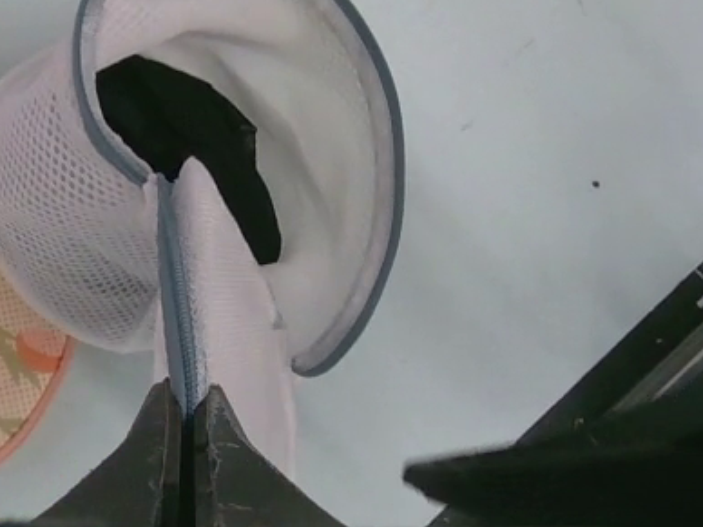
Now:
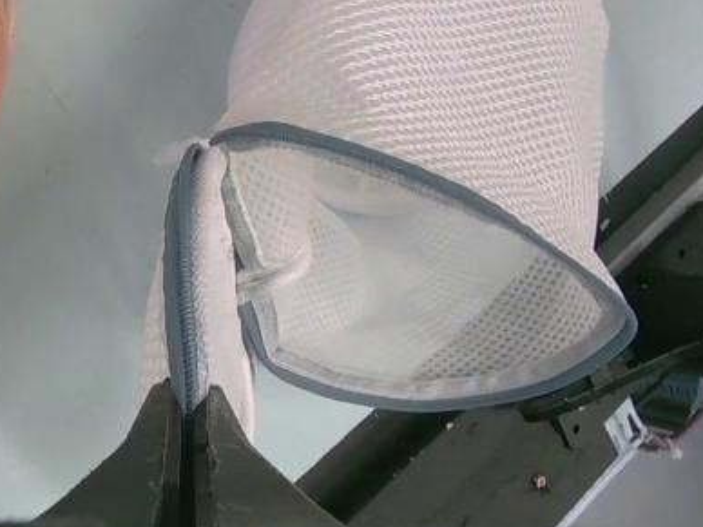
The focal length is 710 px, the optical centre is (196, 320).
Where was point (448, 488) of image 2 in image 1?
out of view
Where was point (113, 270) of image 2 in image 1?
hidden
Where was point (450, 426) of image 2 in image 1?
hidden
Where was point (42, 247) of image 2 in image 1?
[135, 410]
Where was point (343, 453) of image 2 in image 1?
out of view
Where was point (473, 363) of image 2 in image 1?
hidden
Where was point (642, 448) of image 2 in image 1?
out of view
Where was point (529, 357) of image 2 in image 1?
hidden
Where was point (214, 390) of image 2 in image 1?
on the gripper
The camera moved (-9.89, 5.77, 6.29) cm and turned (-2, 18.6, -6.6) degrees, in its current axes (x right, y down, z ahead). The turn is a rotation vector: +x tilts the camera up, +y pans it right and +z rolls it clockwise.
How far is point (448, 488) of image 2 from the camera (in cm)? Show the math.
In image 1: out of view, so can't triangulate
Depth by eye ≈ 41.8 cm
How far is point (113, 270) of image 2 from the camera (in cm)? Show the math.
In image 1: hidden, so can't triangulate
Depth by eye ≈ 32.1 cm
